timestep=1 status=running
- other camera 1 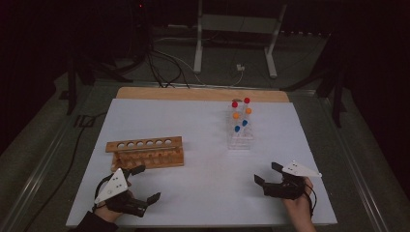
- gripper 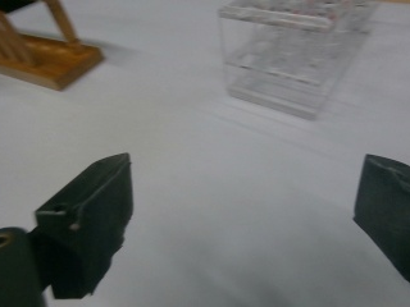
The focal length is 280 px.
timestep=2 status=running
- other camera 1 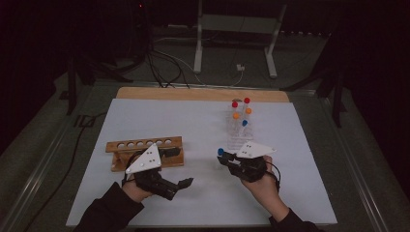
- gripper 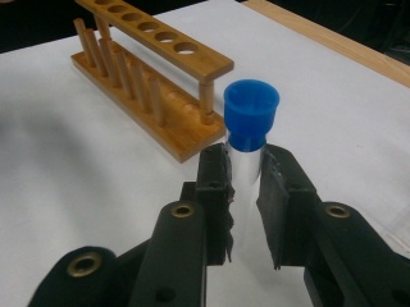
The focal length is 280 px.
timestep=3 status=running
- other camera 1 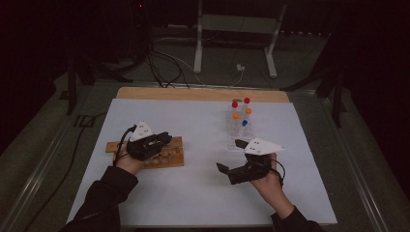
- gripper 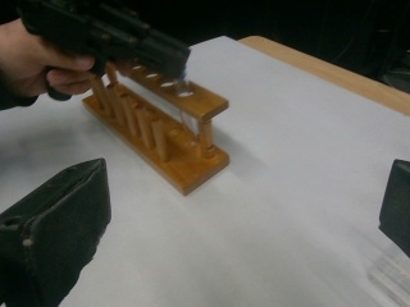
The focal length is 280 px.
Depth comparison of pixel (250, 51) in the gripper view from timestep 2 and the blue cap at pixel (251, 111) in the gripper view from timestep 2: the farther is pixel (250, 51) in the gripper view from timestep 2.
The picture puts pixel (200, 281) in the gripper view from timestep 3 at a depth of 0.225m.
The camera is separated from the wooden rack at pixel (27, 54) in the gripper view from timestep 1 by 0.296m.
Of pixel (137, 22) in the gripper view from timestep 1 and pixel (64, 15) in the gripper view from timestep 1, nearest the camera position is pixel (64, 15) in the gripper view from timestep 1.
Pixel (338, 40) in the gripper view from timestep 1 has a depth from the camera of 0.283m.
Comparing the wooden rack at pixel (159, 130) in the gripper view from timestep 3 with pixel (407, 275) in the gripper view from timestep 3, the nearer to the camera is pixel (407, 275) in the gripper view from timestep 3.
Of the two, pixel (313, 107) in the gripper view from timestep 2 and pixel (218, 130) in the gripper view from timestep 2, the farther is pixel (313, 107) in the gripper view from timestep 2.
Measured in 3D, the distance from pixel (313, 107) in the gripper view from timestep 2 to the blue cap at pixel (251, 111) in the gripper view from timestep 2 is 0.295m.
